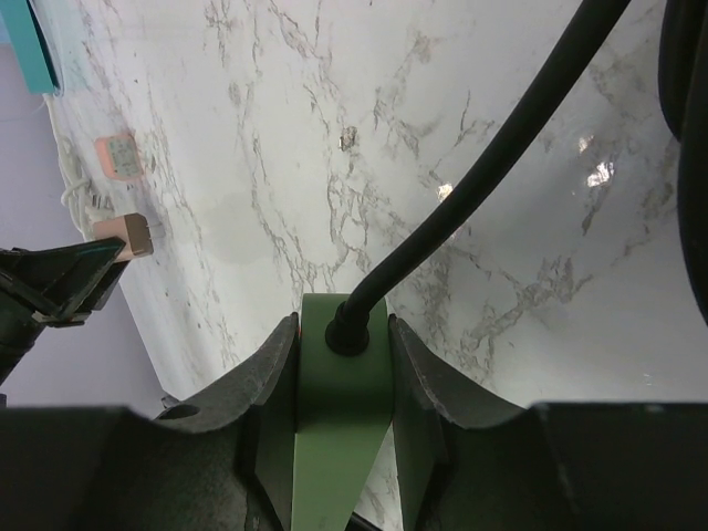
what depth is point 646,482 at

The depth is 3.0 cm.

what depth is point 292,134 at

The depth is 20.7 cm.

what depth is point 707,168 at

The depth is 8.8 cm.

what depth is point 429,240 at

The depth is 10.3 cm.

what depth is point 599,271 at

The depth is 11.7 cm.

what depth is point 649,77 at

The depth is 9.5 cm.

